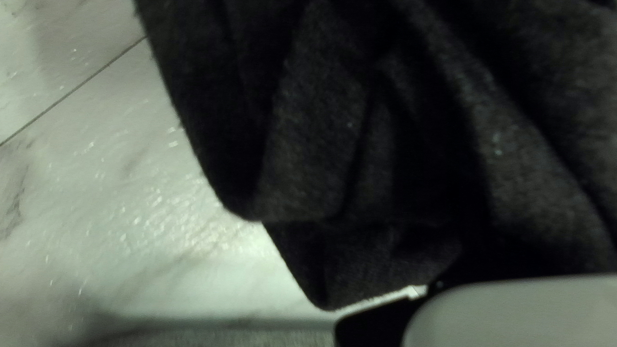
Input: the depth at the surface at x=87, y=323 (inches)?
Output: 12.6 inches
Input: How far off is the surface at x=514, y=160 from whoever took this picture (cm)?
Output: 9.9 centimetres
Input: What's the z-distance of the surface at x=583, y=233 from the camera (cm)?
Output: 9.8 centimetres
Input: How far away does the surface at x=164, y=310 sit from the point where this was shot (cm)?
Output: 32.2 centimetres
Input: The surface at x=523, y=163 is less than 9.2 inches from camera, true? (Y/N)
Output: Y
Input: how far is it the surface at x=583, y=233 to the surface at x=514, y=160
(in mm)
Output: 22 millimetres
